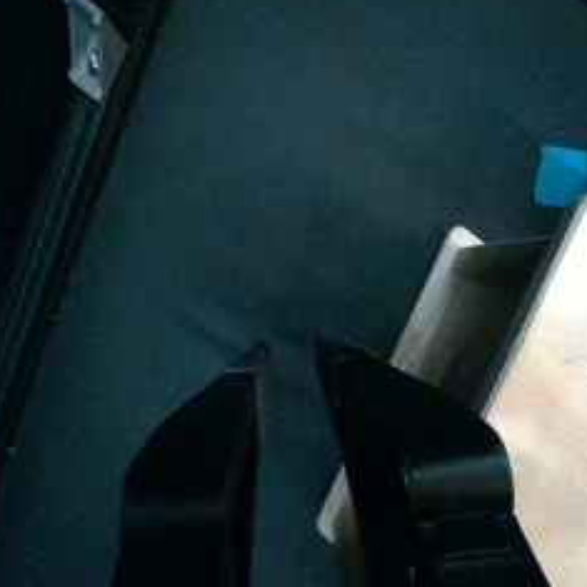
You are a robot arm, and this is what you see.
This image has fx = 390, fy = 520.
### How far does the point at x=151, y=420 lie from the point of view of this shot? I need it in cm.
32.2cm

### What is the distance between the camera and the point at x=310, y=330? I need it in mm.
318mm

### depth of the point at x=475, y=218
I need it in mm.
312mm

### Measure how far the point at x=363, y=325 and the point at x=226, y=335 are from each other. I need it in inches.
4.4in

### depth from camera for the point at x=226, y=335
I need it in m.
0.318m

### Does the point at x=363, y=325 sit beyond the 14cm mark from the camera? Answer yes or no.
yes

